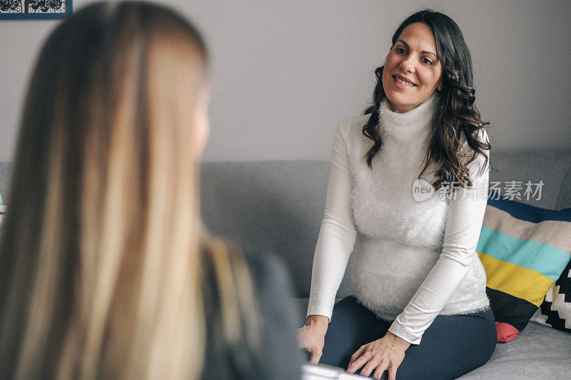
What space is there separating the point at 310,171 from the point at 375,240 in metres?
0.54

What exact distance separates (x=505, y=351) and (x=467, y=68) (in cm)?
81

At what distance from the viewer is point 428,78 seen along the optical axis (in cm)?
130

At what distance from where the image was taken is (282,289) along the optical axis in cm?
49

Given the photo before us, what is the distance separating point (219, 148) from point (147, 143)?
64.1 inches

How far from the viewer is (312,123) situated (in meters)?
2.05

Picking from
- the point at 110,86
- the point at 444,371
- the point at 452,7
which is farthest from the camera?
the point at 452,7

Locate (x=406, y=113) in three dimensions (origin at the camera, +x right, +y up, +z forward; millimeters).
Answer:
(331, 210, 1336)

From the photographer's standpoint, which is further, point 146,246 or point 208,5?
point 208,5

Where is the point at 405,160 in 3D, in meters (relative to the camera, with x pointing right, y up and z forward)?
(0.33, 0.08, 1.36)

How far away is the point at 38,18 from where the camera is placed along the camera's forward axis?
1964mm

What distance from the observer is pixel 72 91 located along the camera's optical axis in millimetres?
450

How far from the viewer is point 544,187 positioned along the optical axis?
5.98 ft

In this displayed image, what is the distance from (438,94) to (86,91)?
1110mm

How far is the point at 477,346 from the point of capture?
1.29 meters

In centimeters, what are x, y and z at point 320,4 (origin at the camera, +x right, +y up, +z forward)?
(14, 74, 195)

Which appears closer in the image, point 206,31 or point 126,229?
point 126,229

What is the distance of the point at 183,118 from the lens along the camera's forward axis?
1.52 feet

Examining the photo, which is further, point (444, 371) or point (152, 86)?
point (444, 371)

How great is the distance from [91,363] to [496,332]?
1.25 meters

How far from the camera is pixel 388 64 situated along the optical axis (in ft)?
4.49

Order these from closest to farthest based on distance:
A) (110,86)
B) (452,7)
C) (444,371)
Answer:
(110,86) < (444,371) < (452,7)

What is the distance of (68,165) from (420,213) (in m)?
1.02
